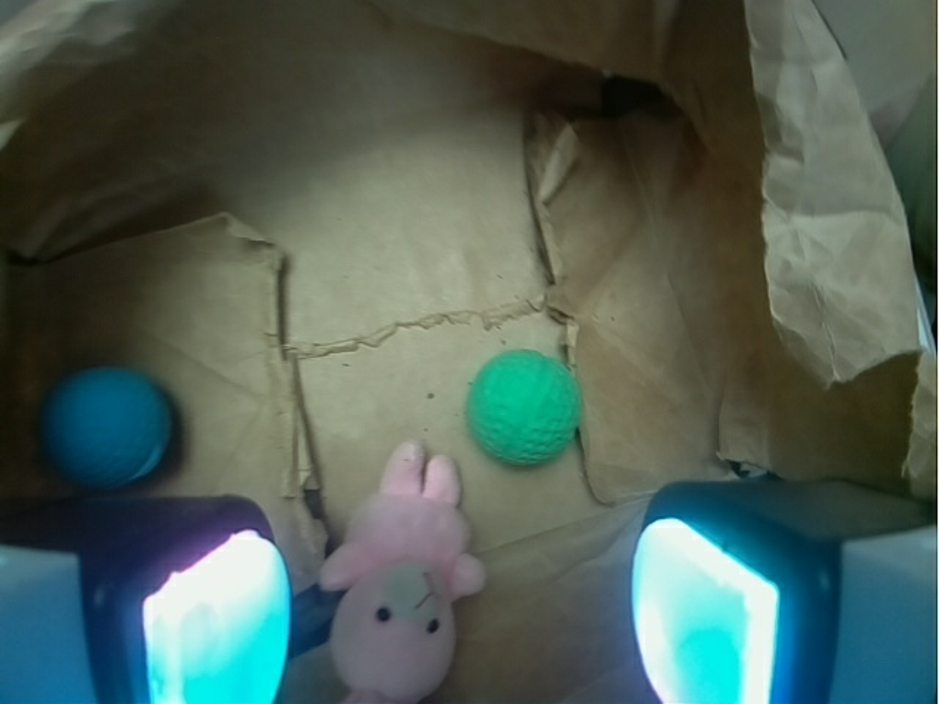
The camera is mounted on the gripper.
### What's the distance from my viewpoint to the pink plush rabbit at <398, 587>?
about 13.6 cm

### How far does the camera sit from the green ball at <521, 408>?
about 15.7 cm

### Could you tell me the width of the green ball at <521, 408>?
about 3.8 cm

